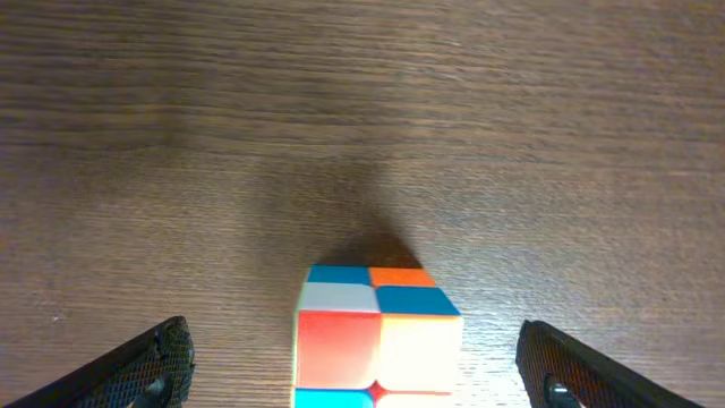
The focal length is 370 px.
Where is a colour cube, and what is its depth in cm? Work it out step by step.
Position in the image: (378, 330)
Opposite edges: (295, 336), (460, 341)
Apparent size = sqrt((460 - 295)^2 + (341 - 336)^2) = 165 px
Physical size ≈ 4.9 cm
Depth = focal length * physical size / apparent size = 370 * 4.9 / 165 = 11.0 cm
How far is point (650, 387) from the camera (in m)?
0.06
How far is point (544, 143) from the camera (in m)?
0.16
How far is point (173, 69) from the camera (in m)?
0.15
